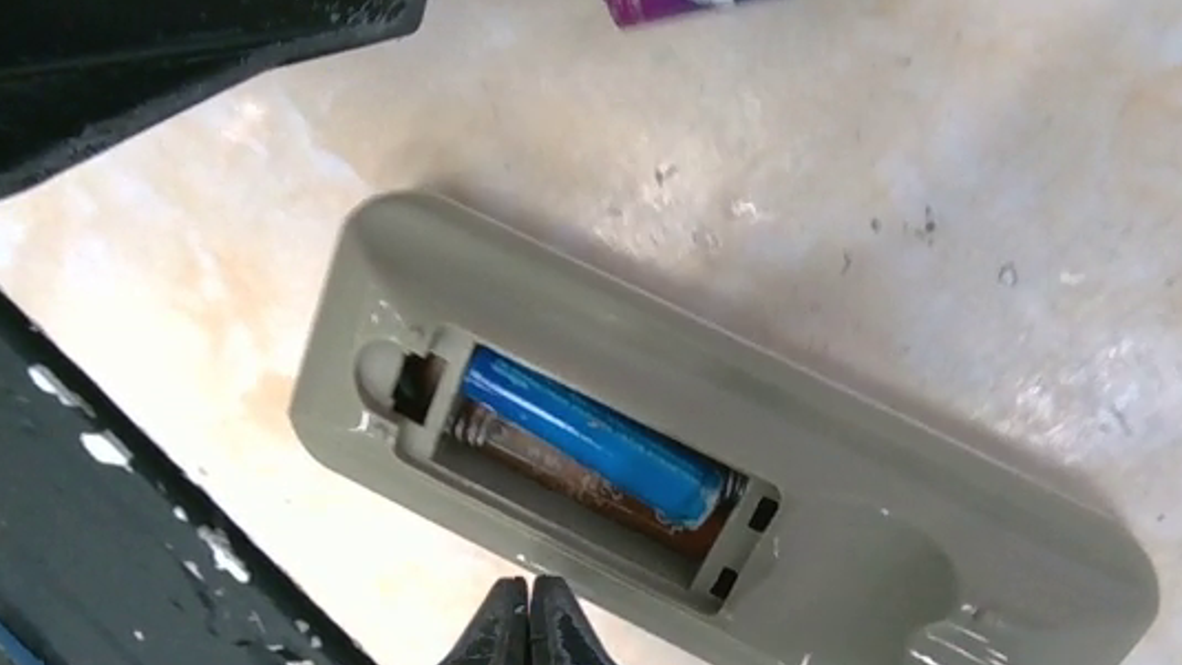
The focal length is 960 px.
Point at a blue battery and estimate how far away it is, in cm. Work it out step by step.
Location: (617, 449)
Endpoints: (465, 374), (715, 507)
Span in the image = sqrt((715 - 465)^2 + (507 - 374)^2) = 283 px
Actual span ≈ 4.2 cm
Distance from the camera = focal length * actual span / span in the image = 960 * 4.2 / 283 = 14.2 cm
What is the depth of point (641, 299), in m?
0.144
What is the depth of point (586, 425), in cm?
14.1
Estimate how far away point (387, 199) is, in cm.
14.7
